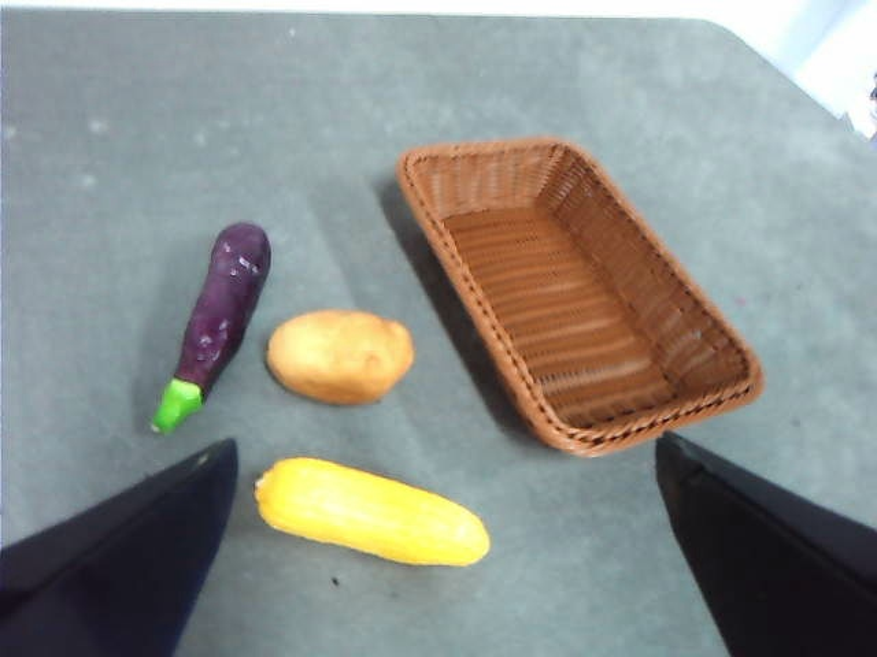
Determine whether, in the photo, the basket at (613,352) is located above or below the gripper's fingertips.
Above.

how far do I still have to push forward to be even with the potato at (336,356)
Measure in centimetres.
23.7 centimetres.

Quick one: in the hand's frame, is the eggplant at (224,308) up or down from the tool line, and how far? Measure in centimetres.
Down: 5.8 centimetres.

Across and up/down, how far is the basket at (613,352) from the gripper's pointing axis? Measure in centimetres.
Right: 13.5 centimetres / down: 12.5 centimetres.

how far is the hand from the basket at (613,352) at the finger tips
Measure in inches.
15.8 inches.

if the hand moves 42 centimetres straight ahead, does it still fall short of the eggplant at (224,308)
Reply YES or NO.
NO.

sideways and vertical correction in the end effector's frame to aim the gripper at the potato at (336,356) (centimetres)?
Left: 6.9 centimetres / down: 7.8 centimetres.

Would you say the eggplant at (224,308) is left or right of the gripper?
Left.

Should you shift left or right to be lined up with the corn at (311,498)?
Left.

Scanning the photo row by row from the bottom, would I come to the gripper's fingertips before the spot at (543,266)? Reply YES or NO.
YES.

